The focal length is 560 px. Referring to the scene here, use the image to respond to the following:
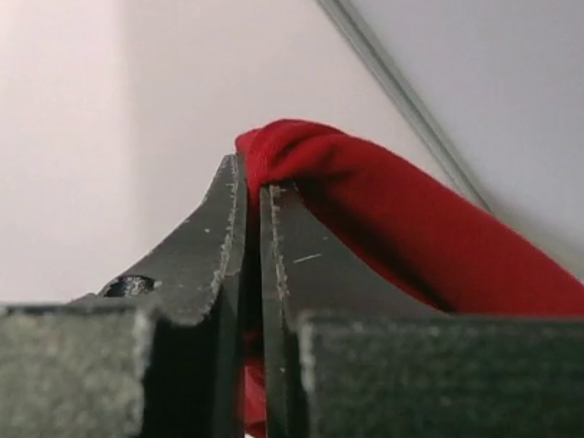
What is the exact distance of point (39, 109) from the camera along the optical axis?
69.8 centimetres

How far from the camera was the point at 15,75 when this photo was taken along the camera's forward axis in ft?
2.222

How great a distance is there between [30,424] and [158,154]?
75.9 cm

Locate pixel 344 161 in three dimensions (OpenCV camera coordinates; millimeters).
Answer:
(12, -13, 127)

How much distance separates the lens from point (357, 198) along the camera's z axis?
0.416ft

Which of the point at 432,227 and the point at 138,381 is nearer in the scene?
the point at 138,381

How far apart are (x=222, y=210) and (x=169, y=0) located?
27.07 inches

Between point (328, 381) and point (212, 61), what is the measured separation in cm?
75.8

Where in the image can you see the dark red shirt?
(391, 221)

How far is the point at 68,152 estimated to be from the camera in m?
0.725

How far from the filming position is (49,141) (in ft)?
2.337

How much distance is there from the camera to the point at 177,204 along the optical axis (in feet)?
2.598

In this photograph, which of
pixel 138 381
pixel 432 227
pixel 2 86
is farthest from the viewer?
pixel 2 86

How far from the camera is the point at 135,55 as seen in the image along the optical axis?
71.7 centimetres

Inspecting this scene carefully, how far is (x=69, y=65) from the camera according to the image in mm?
695

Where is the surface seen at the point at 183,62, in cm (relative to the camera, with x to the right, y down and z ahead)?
(-15.0, -21.4, 73.7)

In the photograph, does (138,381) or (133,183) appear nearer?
(138,381)

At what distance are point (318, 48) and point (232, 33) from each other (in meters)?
0.130
